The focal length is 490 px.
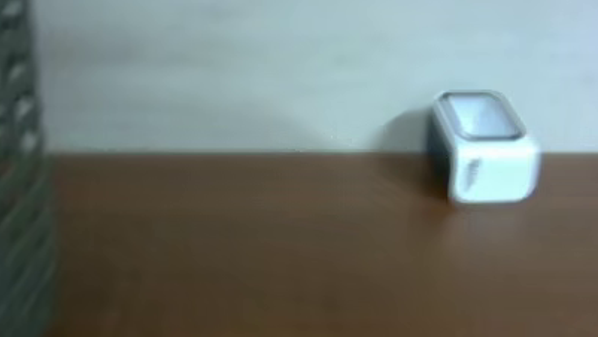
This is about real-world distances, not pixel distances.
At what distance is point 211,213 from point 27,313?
0.213 m

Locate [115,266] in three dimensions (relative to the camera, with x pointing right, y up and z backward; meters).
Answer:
(-0.154, -0.082, -0.393)

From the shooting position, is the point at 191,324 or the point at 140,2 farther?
the point at 140,2

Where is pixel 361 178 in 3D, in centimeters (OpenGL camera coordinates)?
(7.1, -1.2, -56.6)

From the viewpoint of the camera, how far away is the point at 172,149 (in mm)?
625

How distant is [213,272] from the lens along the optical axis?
39.3cm

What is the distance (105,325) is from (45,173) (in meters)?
0.119

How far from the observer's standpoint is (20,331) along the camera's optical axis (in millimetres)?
275

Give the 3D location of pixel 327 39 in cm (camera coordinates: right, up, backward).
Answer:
(3.2, 15.1, -58.5)

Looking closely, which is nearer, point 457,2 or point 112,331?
point 112,331

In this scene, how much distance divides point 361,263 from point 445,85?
30.2 cm

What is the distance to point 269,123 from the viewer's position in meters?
0.622

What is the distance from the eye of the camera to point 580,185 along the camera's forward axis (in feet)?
1.886

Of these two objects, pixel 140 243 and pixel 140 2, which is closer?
pixel 140 243

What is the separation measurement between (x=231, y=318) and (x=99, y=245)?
6.10 inches

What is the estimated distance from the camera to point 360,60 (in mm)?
599

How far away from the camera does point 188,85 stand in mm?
594

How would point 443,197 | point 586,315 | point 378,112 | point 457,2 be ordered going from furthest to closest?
point 378,112, point 457,2, point 443,197, point 586,315

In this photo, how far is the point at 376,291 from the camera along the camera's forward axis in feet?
1.255

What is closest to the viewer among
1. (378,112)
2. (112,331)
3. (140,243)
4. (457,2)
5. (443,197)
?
(112,331)

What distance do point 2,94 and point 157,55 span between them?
36.2 centimetres

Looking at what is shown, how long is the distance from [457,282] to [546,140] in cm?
35.2

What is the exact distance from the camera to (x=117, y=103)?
1.958 feet
